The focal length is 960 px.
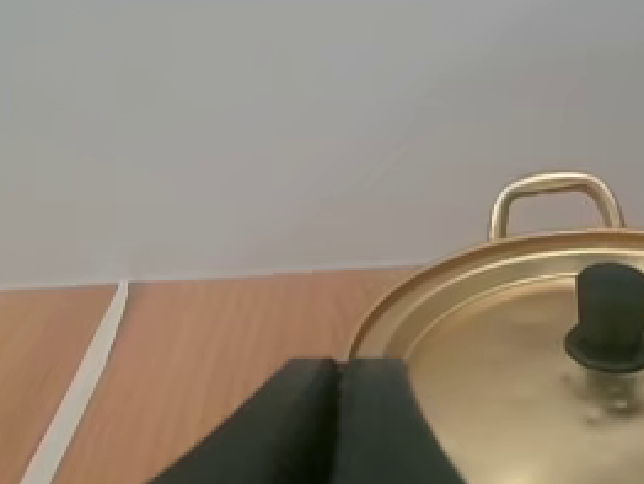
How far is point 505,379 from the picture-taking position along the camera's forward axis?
287mm

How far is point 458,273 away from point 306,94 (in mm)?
160

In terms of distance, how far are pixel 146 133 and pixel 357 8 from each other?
12.4cm

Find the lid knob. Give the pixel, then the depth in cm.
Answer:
(610, 313), 27.5 cm

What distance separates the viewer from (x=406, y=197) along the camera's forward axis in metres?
0.495

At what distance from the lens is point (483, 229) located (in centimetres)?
50.2

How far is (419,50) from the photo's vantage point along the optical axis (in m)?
0.456

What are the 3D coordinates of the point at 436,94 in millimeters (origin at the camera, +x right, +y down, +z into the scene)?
(57, -73, 466)

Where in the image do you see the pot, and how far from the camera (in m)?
(637, 421), 0.260 m

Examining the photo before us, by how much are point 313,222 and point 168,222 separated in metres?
0.075

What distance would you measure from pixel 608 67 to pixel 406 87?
0.328ft

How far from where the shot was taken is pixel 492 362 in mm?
297

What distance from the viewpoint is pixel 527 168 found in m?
0.482

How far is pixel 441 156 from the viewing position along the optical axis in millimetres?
482

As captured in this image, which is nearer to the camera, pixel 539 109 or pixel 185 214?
pixel 539 109

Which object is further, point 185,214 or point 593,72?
point 185,214

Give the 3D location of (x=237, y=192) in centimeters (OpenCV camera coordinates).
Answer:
(-4.2, -2.6, 50.0)

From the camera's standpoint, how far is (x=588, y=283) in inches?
10.99
